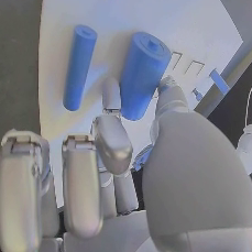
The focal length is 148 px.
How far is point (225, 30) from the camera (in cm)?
19.8
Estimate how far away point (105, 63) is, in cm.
11.5
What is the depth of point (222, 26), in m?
0.187
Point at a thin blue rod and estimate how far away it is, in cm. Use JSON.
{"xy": [79, 65], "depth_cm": 8.4}
